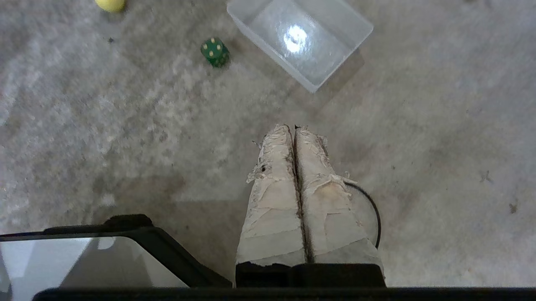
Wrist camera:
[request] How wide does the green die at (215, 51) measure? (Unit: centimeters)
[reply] about 6.3 cm
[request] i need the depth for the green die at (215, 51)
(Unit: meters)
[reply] about 0.590 m
